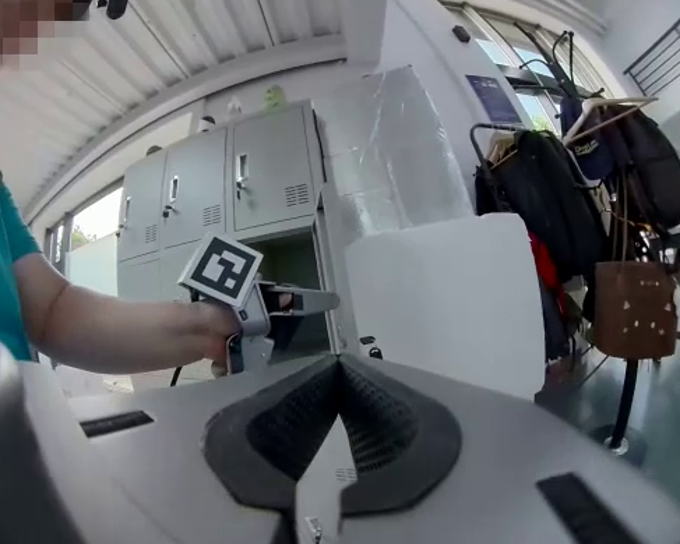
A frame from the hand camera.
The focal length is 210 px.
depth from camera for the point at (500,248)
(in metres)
0.426 metres
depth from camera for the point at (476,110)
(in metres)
1.017 metres
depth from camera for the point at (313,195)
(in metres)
0.585 metres
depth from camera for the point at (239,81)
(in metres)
1.085 metres
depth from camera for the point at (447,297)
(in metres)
0.434 metres
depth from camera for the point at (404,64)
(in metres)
1.064 metres
